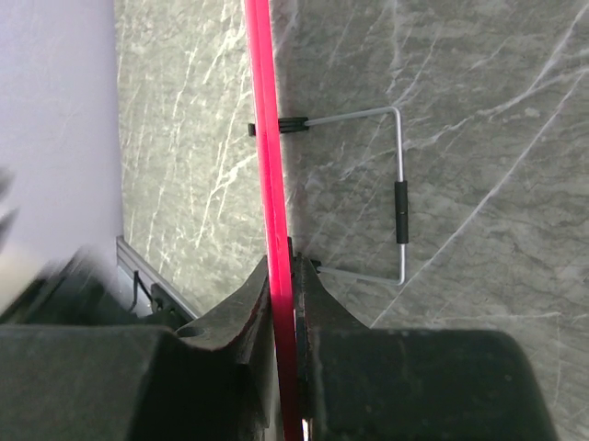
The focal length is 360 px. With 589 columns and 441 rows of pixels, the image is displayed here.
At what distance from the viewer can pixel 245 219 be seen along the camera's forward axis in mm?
469

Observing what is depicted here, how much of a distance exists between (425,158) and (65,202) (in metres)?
0.726

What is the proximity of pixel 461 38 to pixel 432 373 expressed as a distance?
11.06 inches

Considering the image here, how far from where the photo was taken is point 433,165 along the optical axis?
28.2 cm

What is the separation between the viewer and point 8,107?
0.612 metres

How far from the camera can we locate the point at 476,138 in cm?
25.6

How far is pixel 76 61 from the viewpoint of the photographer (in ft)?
2.145

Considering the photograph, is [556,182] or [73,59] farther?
[73,59]

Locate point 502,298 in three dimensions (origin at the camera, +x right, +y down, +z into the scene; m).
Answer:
(0.147, 0.058, 0.262)

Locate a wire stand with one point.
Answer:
(400, 197)

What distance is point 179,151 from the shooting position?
0.561 m

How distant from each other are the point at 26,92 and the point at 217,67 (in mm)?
408

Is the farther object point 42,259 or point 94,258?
point 94,258

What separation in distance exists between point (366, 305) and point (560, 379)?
15.8 cm

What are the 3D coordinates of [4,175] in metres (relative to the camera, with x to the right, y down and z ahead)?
(-0.535, -0.077, 0.641)

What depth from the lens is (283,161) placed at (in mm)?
399

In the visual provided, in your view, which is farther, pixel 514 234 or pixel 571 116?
pixel 514 234

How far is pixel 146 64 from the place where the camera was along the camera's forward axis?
0.588 meters
